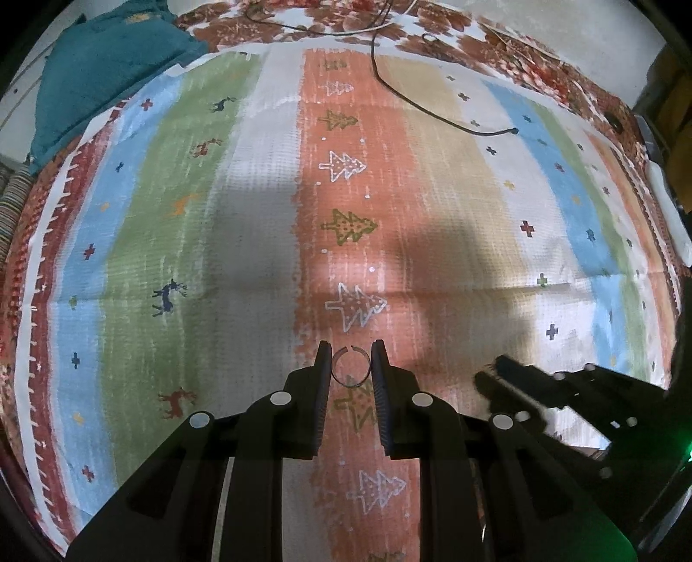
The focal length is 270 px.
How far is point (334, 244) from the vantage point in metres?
0.200

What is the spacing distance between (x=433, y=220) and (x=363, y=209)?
2.50 inches

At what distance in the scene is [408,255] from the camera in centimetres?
20.7

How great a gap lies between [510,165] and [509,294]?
0.584 ft

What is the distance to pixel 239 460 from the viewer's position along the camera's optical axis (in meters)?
0.049

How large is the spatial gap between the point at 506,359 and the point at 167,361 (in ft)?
0.784

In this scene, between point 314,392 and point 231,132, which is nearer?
point 314,392

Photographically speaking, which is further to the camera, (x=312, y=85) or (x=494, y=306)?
(x=312, y=85)

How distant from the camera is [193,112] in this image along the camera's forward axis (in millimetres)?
234

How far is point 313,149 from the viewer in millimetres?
229

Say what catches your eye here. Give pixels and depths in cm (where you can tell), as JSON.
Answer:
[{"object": "black cable", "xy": [415, 104]}, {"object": "thin open metal ring", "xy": [351, 366]}, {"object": "striped cloth", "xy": [216, 242], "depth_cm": 18.6}, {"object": "teal cloth", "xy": [108, 65]}]

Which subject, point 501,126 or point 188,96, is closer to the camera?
point 188,96

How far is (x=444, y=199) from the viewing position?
0.232 meters

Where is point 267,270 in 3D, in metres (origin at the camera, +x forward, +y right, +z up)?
(0.186, -0.060, 0.011)

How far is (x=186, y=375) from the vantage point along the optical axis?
157mm

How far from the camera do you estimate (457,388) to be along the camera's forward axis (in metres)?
0.179

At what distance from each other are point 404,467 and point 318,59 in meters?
0.492

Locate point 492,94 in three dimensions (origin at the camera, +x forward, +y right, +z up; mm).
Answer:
(326, 249, 334)
